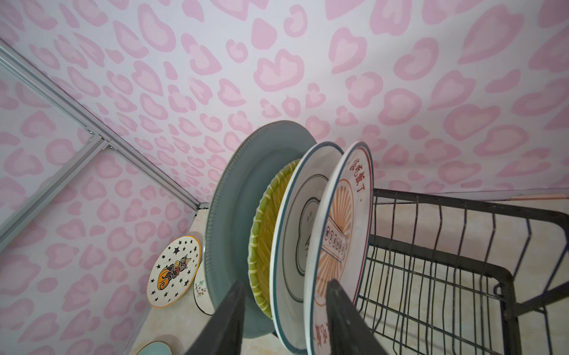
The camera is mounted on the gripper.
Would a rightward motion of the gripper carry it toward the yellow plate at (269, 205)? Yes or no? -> no
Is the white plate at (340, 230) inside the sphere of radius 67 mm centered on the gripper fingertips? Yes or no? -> no
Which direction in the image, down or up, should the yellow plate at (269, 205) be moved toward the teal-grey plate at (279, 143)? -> up
